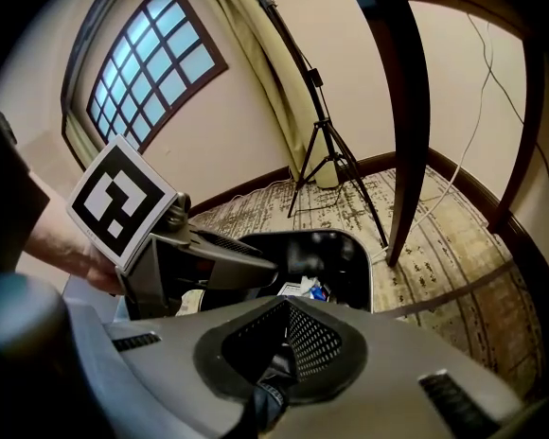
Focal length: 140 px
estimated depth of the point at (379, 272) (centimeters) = 36.8
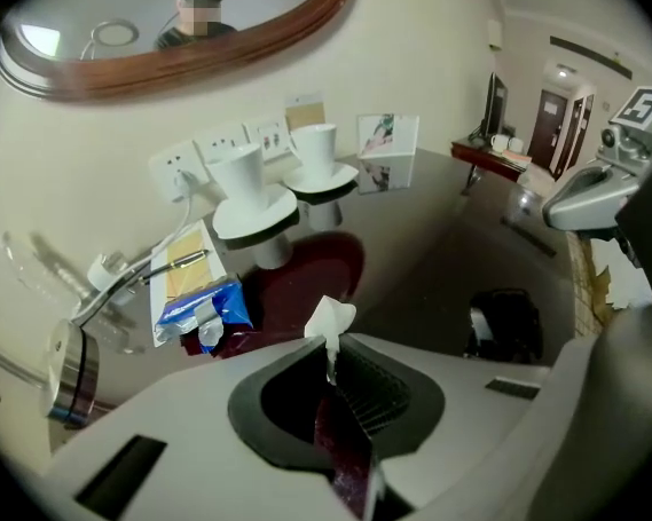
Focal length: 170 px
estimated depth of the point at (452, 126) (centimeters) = 70.0
